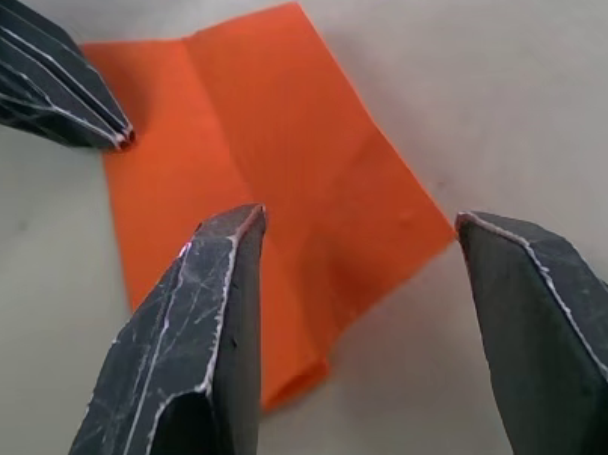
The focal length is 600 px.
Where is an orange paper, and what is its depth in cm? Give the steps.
Position in the image: (246, 113)
Edge pixels: (124, 268), (359, 104)
Size in pixels = √((359 − 124)² + (268 − 104)²) = 287 px
True size ≈ 7.2 cm
Distance from the camera = focal length × true size ÷ size in pixels = 600 × 7.2 ÷ 287 = 15.1 cm
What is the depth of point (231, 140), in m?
0.16
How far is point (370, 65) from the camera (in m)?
0.16
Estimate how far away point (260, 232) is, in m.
0.09
